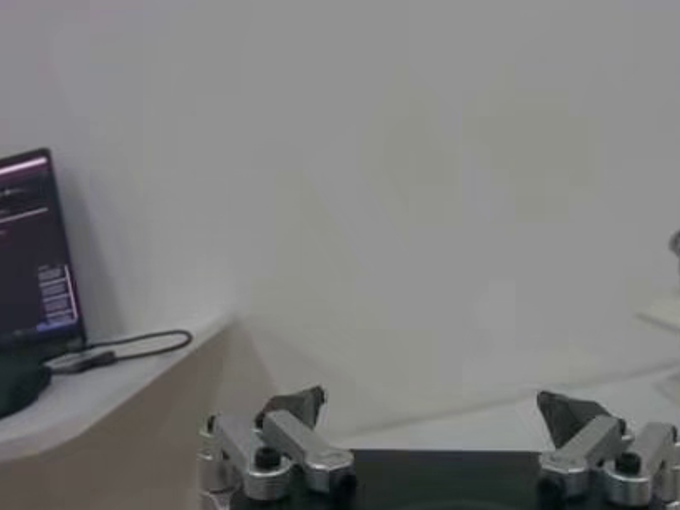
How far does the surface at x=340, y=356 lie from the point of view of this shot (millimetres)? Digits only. 724
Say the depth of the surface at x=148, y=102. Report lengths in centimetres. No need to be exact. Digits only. 73
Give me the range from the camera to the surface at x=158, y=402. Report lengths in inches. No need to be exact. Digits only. 30
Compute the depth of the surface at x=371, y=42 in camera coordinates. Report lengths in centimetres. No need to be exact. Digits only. 68
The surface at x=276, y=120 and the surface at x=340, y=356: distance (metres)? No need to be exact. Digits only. 0.31
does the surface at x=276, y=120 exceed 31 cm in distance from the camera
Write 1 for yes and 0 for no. 1
